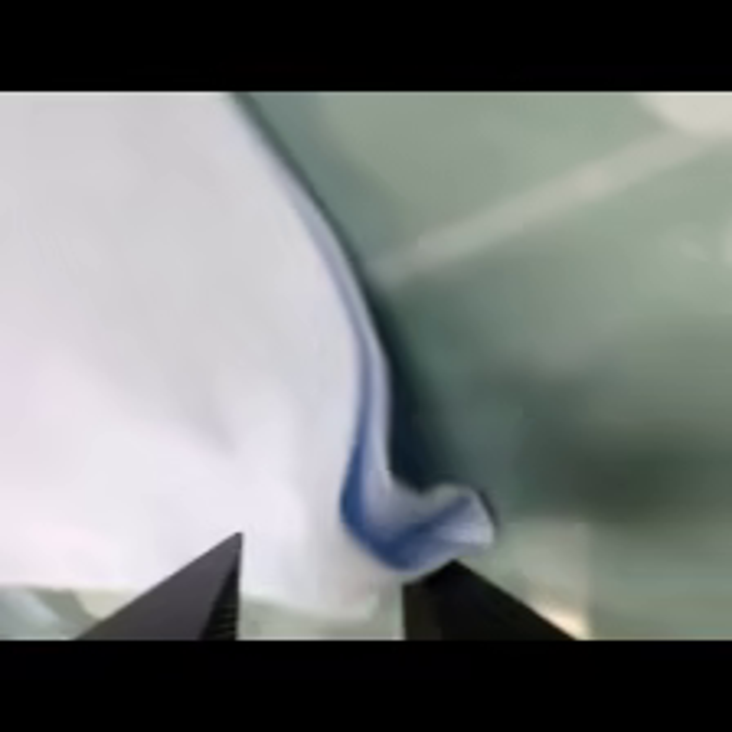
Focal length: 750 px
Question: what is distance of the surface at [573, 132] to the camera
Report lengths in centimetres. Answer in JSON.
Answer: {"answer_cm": 10.2}

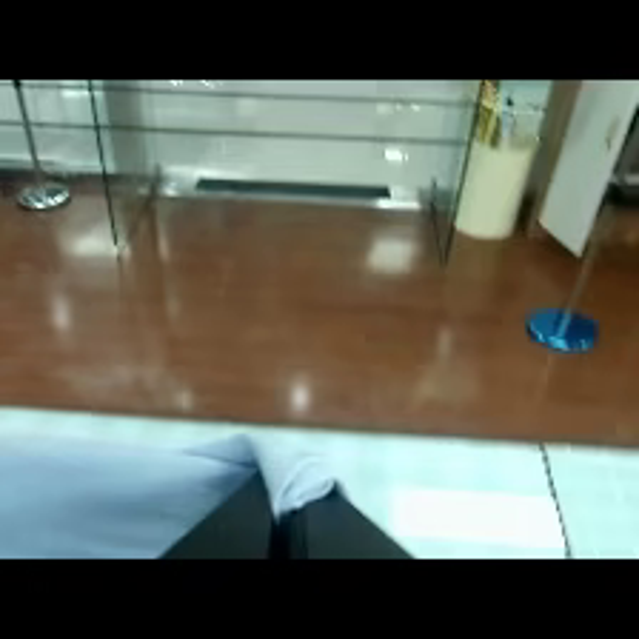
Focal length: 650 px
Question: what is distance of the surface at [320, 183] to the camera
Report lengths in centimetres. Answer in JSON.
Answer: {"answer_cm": 126.5}

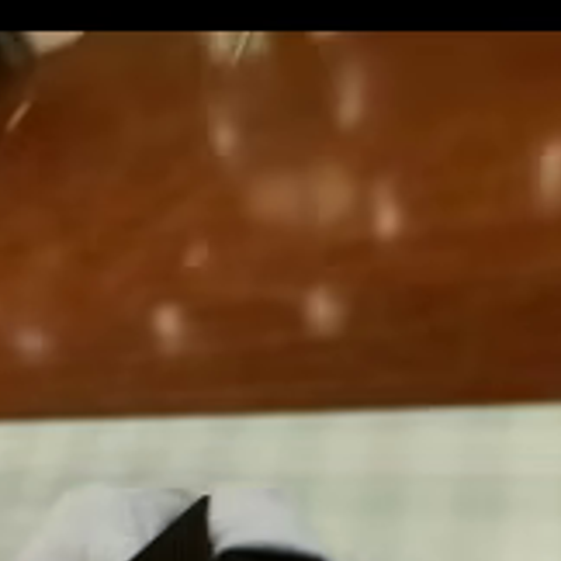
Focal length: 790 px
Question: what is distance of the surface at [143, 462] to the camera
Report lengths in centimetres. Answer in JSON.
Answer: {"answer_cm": 70.7}

